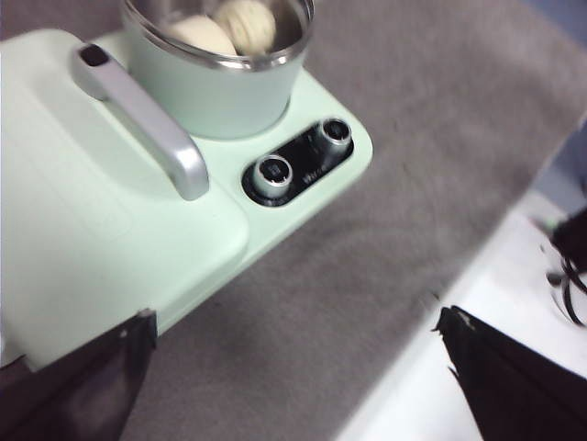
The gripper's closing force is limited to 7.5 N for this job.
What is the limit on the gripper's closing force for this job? The gripper's closing force is limited to 7.5 N.
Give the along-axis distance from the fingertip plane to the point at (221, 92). 237 millimeters
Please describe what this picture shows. A pale green electric cooking appliance with a lidded section, a round pot holding pale food-like items and two control knobs rests on a grey-brown surface, with dark gripper fingers visible at the lower edges.
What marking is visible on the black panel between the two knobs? Small, light-coloured lettering
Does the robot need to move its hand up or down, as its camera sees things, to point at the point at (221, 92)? up
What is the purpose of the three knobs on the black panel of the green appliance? The black panel has two knobs rather than three, and their purpose is not clear from the picture.
